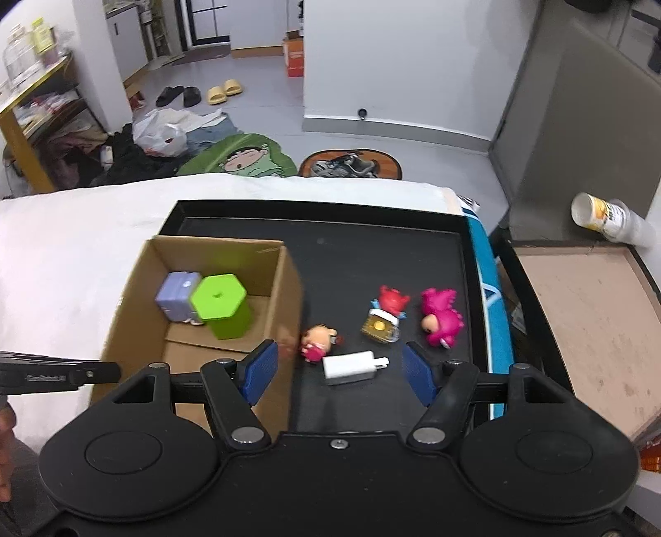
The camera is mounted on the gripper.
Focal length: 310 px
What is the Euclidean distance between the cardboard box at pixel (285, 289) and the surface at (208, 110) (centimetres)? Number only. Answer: 167.7
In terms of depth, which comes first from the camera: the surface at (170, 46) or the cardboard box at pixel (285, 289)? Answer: cardboard box at pixel (285, 289)
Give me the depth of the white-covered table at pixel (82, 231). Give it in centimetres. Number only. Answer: 41.5
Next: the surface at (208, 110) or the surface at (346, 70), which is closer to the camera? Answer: surface at (346, 70)
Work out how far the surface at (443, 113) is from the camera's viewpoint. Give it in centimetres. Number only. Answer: 123.3
